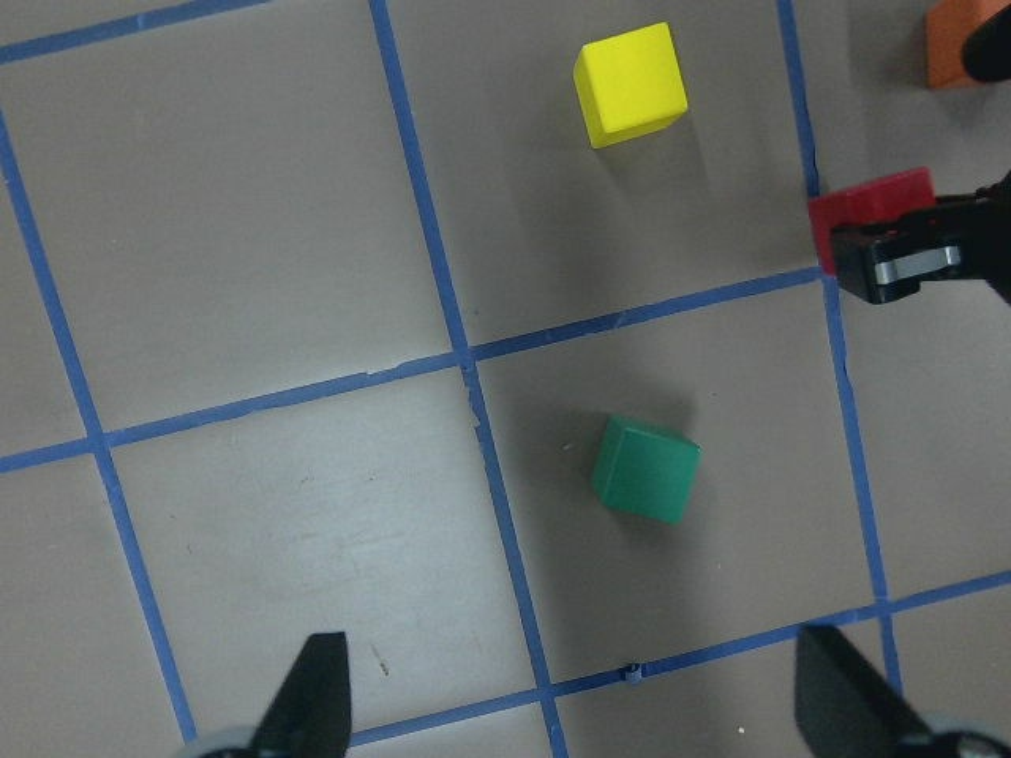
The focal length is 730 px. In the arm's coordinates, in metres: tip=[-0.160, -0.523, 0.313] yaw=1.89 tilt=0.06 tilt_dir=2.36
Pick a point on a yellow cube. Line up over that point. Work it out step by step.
Yellow cube: at (629, 87)
Spot straight below the gripper: (507, 428)
Gap right in the image ≈ 0.070 m
Gap up in the image ≈ 0.197 m
Image right, in the arm's axes = (cos(yaw), sin(yaw)) = (cos(1.89), sin(1.89)) = (-0.314, 0.949)
Image up, in the arm's axes = (-sin(yaw), cos(yaw)) = (-0.949, -0.314)
Move = gap right · image right + gap up · image up = 0.070 · (-0.314, 0.949) + 0.197 · (-0.949, -0.314) = (-0.209, 0.005) m
New position = tip + move = (-0.160, -0.523) + (-0.209, 0.005) = (-0.369, -0.518) m
Length of the move = √((-0.209)² + 0.005²) = 0.209 m
Lined up before moving (within 0.02 m)? 0.209 ≥ 0.02, so no
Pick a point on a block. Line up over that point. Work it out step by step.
Block: at (643, 474)
Spot straight below the gripper: (507, 428)
Gap right in the image ≈ 0.078 m
Gap up in the image ≈ -0.024 m
Image right, in the arm's axes = (cos(yaw), sin(yaw)) = (cos(1.89), sin(1.89)) = (-0.314, 0.949)
Image up, in the arm's axes = (-sin(yaw), cos(yaw)) = (-0.949, -0.314)
Move = gap right · image right + gap up · image up = 0.078 · (-0.314, 0.949) + (-0.024) · (-0.949, -0.314) = (-0.002, 0.082) m
New position = tip + move = (-0.160, -0.523) + (-0.002, 0.082) = (-0.162, -0.441) m
Length of the move = √((-0.002)² + 0.082²) = 0.082 m
Lined up before moving (within 0.02 m)? 0.082 ≥ 0.02, so no
